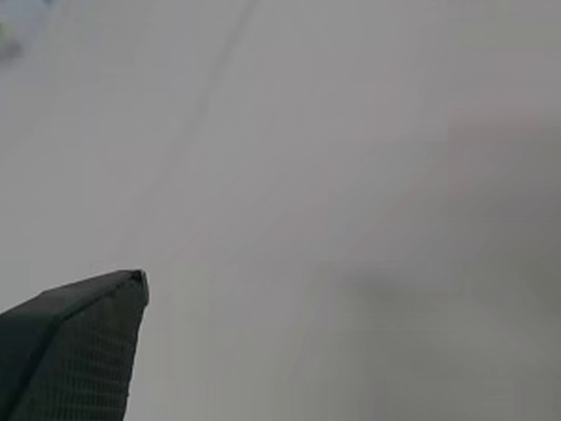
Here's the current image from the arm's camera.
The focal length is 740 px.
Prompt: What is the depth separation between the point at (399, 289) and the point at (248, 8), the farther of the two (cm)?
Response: Approx. 13 cm.

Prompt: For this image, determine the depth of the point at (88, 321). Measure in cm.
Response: Approx. 8 cm.

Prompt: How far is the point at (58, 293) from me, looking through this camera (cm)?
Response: Approx. 9 cm.

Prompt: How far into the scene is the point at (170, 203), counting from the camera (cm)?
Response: Approx. 25 cm.

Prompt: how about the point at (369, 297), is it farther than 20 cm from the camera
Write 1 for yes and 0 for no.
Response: 0

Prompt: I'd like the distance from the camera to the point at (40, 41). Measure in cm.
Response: Approx. 50 cm.

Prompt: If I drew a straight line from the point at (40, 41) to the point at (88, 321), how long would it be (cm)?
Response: Approx. 46 cm.

